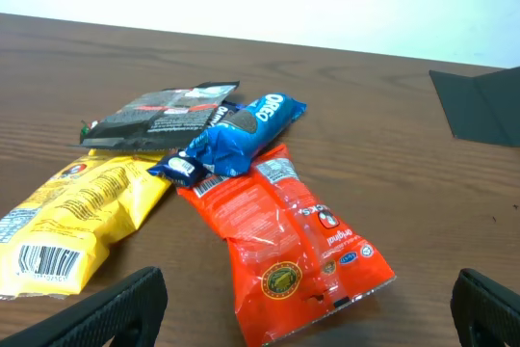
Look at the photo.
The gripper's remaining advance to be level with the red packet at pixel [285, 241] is 0.11 meters.
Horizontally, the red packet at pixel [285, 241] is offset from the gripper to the left.
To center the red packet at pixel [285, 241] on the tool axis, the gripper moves 0.01 meters left and 0.07 meters down.
